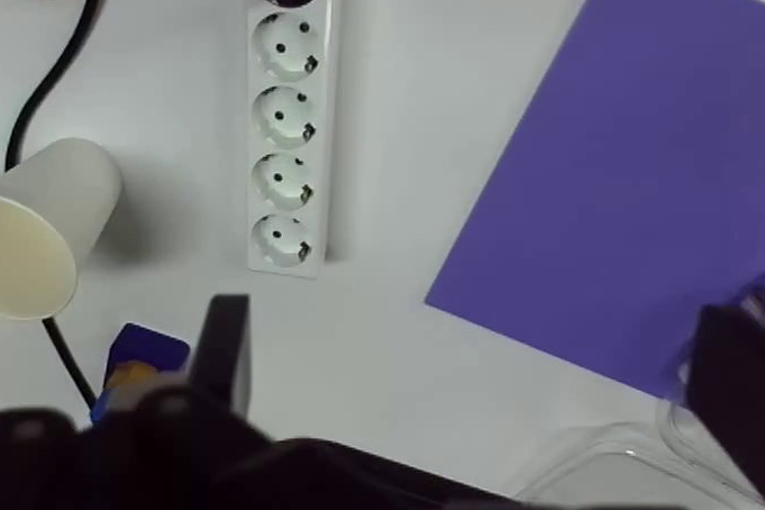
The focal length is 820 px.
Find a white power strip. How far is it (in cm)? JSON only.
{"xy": [289, 103], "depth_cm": 48.7}
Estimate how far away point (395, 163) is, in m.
0.527
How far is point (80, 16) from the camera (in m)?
0.509
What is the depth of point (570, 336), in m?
0.568
